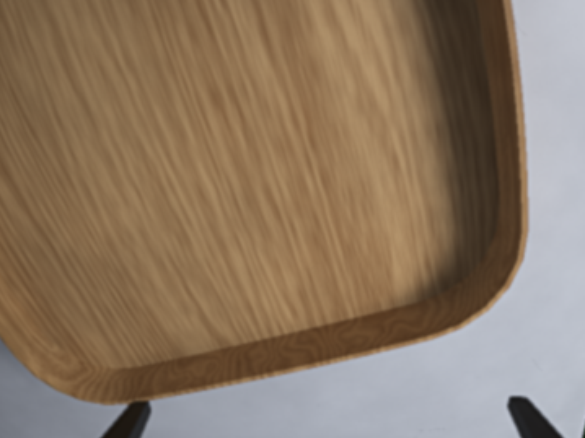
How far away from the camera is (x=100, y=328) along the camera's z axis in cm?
20.5

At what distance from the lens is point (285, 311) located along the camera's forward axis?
201mm

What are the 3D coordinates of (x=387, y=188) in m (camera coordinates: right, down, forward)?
(0.036, -0.012, 0.172)

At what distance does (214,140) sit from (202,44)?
35mm

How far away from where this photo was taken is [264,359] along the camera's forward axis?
19.6cm

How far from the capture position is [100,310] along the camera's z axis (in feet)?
0.657

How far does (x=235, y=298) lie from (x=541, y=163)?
0.474ft

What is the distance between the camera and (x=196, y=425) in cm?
24.6

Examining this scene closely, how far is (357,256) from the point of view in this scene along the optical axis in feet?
0.613

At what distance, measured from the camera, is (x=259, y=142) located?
16.4cm

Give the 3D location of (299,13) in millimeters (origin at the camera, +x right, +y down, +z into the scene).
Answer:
(1, -69, 142)

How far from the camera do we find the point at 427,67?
0.150 meters
